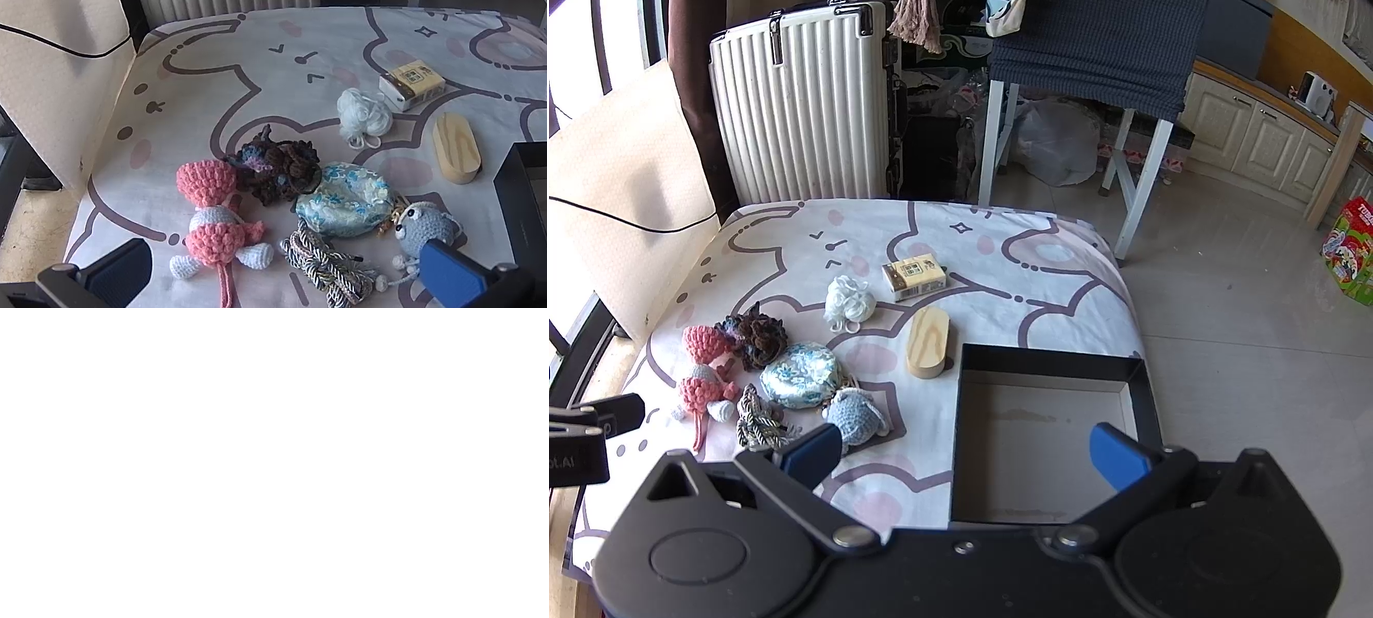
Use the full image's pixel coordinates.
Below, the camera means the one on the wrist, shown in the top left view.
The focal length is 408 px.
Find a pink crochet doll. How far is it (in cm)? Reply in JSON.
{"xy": [215, 219], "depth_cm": 37.6}
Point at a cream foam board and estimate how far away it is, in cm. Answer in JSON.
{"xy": [26, 12], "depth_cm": 36.0}
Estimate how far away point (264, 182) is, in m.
0.416
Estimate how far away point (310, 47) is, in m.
0.607
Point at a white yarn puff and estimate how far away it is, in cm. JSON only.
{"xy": [363, 113], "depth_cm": 45.3}
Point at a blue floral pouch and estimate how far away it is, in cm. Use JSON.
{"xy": [344, 200], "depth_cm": 39.9}
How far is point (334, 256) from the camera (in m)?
0.348
